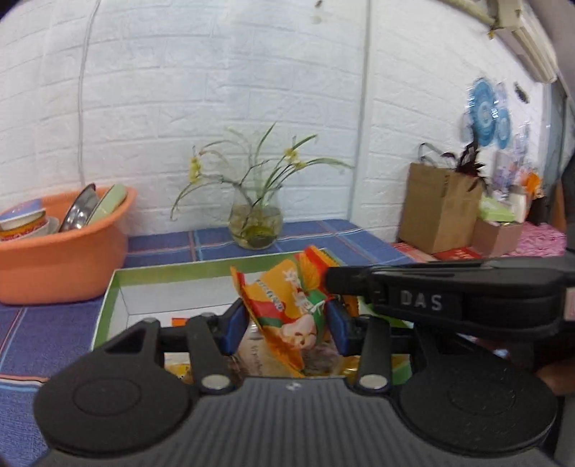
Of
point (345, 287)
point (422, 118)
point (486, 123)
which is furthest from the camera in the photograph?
point (486, 123)

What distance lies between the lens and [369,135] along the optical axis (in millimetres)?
652

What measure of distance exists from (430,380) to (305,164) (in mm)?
457

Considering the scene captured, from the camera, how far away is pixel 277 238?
525 mm

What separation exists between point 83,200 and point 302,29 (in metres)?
0.557

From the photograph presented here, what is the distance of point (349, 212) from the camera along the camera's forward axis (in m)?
0.719

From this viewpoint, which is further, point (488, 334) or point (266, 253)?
point (266, 253)

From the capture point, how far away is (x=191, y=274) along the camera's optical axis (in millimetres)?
296

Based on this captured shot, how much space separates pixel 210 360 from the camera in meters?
0.069

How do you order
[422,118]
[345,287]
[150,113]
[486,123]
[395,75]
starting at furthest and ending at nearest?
1. [486,123]
2. [422,118]
3. [395,75]
4. [150,113]
5. [345,287]

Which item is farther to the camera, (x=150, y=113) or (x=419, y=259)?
(x=419, y=259)

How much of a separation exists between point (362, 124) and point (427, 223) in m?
0.340

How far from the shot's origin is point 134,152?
0.446 meters

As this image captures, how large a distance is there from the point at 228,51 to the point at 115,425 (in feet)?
1.949

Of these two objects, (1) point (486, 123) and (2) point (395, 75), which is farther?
(1) point (486, 123)

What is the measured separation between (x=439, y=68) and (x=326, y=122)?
1.621 ft

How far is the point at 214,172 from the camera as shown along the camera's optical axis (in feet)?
1.598

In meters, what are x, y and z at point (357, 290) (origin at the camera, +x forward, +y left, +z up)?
(0.121, -0.028, -0.024)

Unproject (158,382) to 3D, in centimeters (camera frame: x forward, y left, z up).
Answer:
(5.4, 3.4, -3.6)

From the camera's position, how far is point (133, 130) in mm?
429

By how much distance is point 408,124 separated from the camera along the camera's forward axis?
2.258 ft

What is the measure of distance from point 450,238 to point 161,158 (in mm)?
802

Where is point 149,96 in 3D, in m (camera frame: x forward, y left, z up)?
(0.415, 0.287, 0.279)
